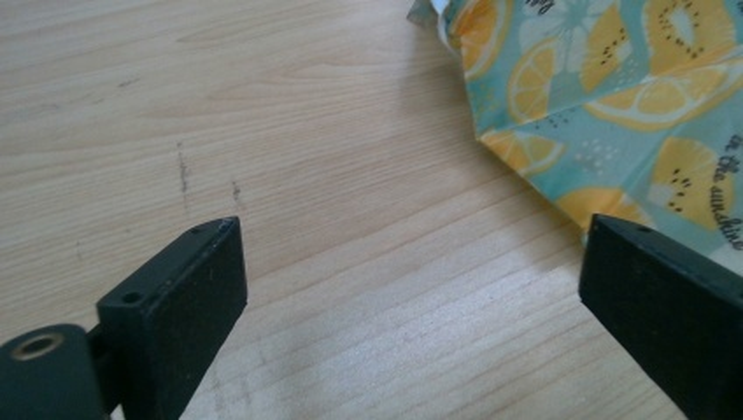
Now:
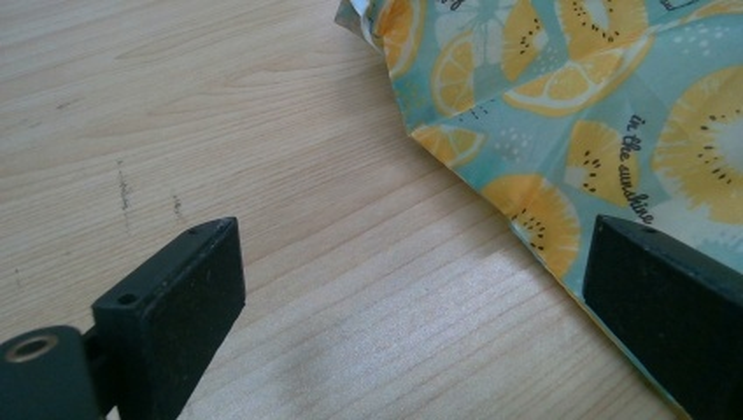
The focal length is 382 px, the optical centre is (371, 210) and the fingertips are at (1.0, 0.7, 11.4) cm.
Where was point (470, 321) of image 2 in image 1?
[537, 333]
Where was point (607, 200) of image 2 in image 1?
[694, 221]
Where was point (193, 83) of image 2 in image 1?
[253, 70]
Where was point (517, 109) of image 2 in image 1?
[602, 120]
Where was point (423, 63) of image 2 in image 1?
[502, 67]
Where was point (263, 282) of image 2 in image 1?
[323, 276]
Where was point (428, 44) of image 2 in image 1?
[511, 47]
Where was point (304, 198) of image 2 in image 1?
[365, 194]
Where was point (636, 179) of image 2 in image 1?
[730, 202]
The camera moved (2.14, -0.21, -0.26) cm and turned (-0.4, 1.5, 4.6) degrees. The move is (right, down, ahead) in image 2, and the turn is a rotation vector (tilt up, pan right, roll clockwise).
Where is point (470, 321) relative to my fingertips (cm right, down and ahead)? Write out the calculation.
In image 1: (537, 333)
Lens distortion: small
Corrected for the turn = (537, 333) rotated by (0.4, -1.5, -4.6) degrees = (534, 316)
Parallax in x = 534 − 470 = 64 px
Pixels from centre = 534 − 371 = 163 px
Depth = (focal length × move right − pixels from centre × move ahead) / parallax = (382 × 2.14 − 163 × (-0.26)) / 64 = (817.48 − (-42.38)) / 64 = 859.86 / 64 = 13.4 cm
Right of the camera = (x − centre x) × depth / focal length = (470 − 371) × 13.4 / 382 = 3.5 cm
Down from the camera = (y − centre y) × depth / focal length = (321 − 210) × 13.4 / 382 = 3.9 cm
Offset = (right, down, depth) − fingertips = (3.5, 3.9, 13.4) − (1.0, 0.7, 11.4) = (2.5, 3.2, 2.0) cm
Would the fingertips close on that exact spot? no
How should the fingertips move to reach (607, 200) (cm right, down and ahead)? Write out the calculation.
In image 1: (694, 221)
Lens distortion: small
Corrected for the turn = (694, 221) rotated by (0.4, -1.5, -4.6) degrees = (677, 193)
Parallax in x = 677 − 607 = 70 px
Pixels from centre = 677 − 371 = 306 px
Depth = (focal length × move right − pixels from centre × move ahead) / parallax = (382 × 2.14 − 306 × (-0.26)) / 70 = (817.48 − (-79.56)) / 70 = 897.04 / 70 = 12.8 cm
Right of the camera = (x − centre x) × depth / focal length = (607 − 371) × 12.8 / 382 = 7.9 cm
Down from the camera = (y − centre y) × depth / focal length = (200 − 210) × 12.8 / 382 = -0.3 cm
Offset = (right, down, depth) − fingertips = (7.9, -0.3, 12.8) − (1.0, 0.7, 11.4) = (6.9, -1.0, 1.4) cm
Would the fingertips close on that exact spot? no
